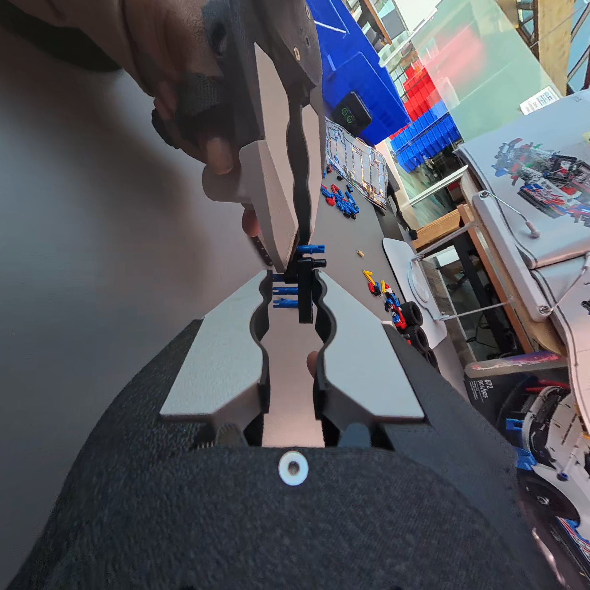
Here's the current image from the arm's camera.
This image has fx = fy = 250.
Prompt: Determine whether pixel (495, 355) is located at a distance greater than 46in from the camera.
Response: yes

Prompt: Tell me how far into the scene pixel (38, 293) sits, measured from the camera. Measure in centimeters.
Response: 12.2cm

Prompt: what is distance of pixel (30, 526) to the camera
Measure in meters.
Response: 0.097m

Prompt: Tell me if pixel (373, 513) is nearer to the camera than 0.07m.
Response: yes

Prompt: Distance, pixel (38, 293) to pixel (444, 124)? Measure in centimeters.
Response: 544.2cm

